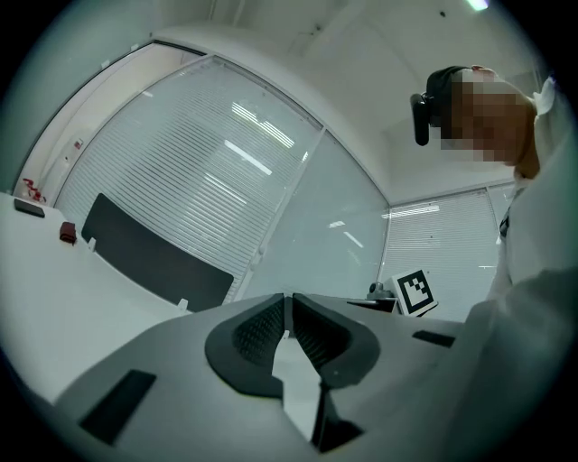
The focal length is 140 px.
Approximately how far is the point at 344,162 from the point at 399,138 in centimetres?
174.6

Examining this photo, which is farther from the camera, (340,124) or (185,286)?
(340,124)

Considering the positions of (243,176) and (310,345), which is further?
(243,176)

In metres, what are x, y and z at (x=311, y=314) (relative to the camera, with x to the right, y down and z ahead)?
(0.015, 0.057, 0.081)

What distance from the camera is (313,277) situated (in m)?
0.868

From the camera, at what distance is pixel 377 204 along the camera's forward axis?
1.353m

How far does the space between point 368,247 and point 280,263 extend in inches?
36.78

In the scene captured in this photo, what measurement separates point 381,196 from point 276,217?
140.3 cm

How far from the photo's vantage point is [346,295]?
39.81 inches

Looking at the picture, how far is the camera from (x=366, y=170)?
4.215 ft

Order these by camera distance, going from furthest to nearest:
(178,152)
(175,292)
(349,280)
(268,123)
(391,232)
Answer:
(391,232)
(349,280)
(268,123)
(178,152)
(175,292)

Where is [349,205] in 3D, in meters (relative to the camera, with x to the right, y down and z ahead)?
(0.530, -0.201, 1.103)

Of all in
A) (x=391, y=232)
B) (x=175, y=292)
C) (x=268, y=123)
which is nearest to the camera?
(x=175, y=292)

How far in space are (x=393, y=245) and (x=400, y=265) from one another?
0.248m

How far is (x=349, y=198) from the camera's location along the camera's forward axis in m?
1.114

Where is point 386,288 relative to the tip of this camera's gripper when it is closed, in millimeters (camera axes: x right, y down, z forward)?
(155, 45, 76)

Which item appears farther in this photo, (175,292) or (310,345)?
(175,292)

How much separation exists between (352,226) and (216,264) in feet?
3.420

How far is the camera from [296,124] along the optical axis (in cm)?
92.4

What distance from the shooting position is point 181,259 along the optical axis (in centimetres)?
49.9

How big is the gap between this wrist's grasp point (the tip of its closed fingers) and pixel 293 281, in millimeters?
733

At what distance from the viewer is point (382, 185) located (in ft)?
4.722

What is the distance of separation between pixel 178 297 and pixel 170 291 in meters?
0.046

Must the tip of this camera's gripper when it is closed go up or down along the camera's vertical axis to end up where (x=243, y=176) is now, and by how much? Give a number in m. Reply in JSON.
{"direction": "up", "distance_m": 0.343}

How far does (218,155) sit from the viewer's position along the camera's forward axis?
0.645m

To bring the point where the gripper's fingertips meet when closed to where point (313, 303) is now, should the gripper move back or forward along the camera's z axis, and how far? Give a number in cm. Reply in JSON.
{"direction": "back", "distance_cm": 2.6}

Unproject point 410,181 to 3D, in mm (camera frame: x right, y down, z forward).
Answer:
(1603, -616, 1383)
